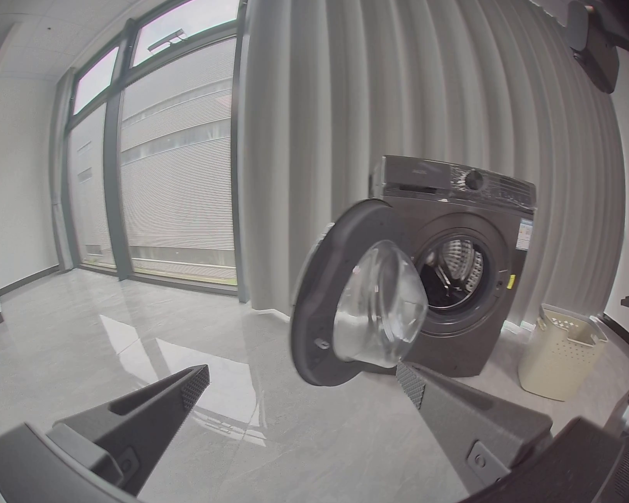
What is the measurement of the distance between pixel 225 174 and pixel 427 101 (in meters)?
1.29

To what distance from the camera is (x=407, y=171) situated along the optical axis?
558 millimetres

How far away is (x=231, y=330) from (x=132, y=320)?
0.72 m

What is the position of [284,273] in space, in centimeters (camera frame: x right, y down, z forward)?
(-16.7, 12.5, 110.6)

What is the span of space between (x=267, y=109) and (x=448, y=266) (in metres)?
1.20

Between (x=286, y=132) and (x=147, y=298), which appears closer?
(x=286, y=132)

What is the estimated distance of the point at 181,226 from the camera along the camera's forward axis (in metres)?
1.43

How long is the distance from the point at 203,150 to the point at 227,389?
1477 millimetres

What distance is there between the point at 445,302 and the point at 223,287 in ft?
4.73

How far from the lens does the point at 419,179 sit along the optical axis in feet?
1.81

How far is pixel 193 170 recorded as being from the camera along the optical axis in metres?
1.29

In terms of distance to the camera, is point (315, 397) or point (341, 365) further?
point (315, 397)

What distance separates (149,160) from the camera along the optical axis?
1.31 m

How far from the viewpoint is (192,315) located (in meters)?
1.11

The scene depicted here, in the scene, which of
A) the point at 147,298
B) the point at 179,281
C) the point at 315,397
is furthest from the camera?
the point at 179,281

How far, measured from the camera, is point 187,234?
1.44 m

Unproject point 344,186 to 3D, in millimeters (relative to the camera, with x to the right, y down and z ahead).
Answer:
(157, -331, 1010)

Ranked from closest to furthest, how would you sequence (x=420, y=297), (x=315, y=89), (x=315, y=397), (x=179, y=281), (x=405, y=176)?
(x=420, y=297), (x=405, y=176), (x=315, y=397), (x=315, y=89), (x=179, y=281)

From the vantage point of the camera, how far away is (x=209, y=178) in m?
1.28

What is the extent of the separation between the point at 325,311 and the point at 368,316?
0.08m

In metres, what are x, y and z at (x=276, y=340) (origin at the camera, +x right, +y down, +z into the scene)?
(-0.194, 0.462, 0.967)

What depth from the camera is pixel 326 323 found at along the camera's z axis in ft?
1.09

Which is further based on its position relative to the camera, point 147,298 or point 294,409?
point 147,298
